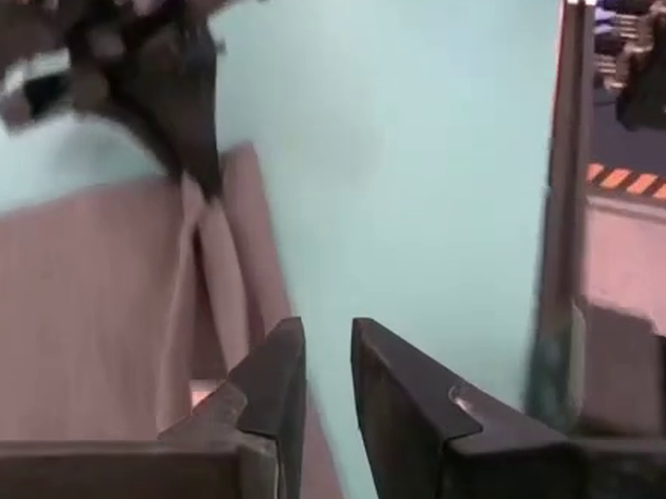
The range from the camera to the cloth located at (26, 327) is 239 millimeters.
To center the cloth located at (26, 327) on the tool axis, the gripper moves 135 millimeters left and 59 millimeters down.
